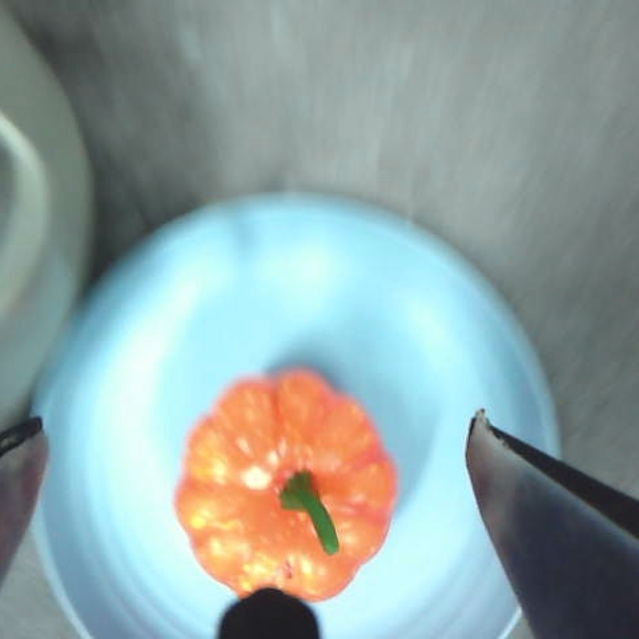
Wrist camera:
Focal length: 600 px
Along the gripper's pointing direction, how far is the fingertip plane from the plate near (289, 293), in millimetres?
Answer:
135 mm.
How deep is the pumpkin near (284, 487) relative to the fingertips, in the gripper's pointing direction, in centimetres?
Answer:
4.6 cm.
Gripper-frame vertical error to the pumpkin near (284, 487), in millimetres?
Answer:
Down: 49 mm.
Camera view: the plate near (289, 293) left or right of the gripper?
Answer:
Right.
